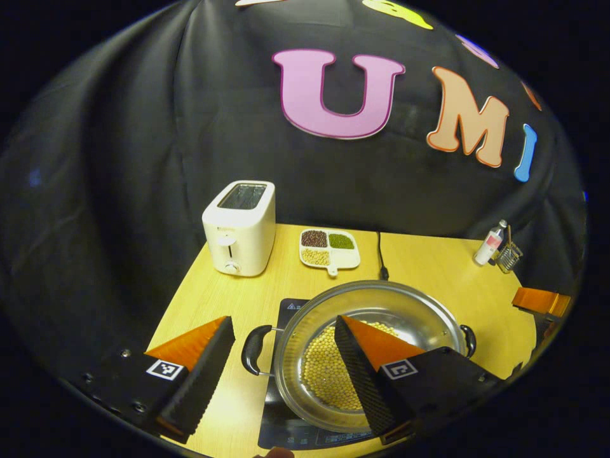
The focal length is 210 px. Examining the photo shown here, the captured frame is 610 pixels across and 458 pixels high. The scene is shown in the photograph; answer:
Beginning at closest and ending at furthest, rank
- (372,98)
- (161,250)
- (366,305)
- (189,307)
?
(366,305)
(189,307)
(372,98)
(161,250)

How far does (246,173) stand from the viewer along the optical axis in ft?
1.718

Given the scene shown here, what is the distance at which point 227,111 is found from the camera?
1.351 ft

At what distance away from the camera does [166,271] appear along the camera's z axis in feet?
1.810

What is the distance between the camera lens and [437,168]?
0.468 m

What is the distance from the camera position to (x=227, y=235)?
0.360 m

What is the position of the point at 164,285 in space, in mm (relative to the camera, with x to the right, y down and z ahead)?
(-481, 222, 556)

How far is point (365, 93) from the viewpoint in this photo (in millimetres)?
369

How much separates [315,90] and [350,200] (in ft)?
1.150

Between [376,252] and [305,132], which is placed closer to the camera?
[305,132]

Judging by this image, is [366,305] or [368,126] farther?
[368,126]

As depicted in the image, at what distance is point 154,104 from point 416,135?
0.689 meters

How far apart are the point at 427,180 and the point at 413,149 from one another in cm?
11.4

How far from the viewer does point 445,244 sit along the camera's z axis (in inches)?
23.46

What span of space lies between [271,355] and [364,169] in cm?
51.9

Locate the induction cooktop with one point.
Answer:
(284, 432)

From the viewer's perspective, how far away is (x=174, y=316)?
298 millimetres

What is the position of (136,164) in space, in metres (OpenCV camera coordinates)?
(-0.423, -0.195, 0.362)
